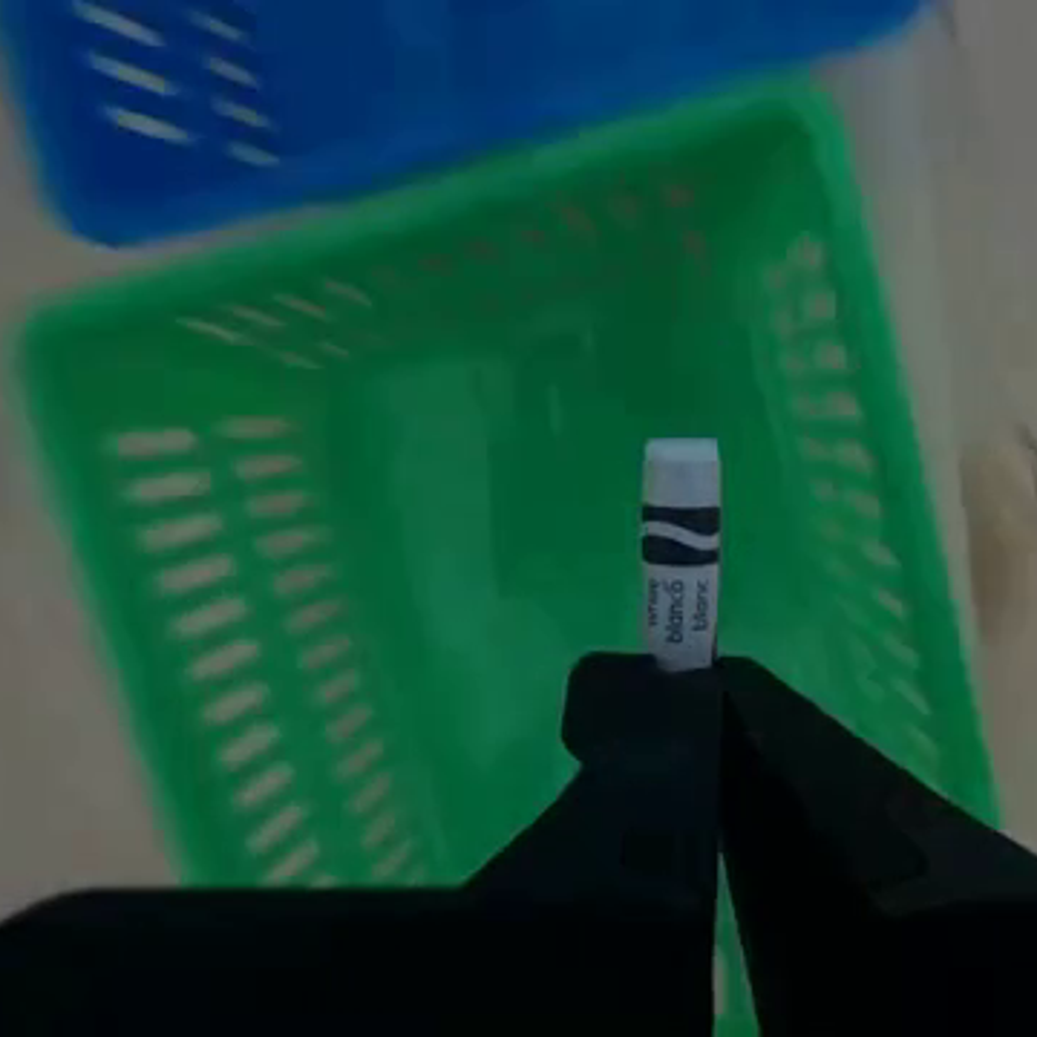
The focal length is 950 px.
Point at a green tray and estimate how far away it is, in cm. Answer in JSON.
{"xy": [347, 407], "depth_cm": 17.5}
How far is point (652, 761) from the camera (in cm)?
7.5
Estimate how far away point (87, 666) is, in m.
0.192
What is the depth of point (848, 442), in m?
0.130
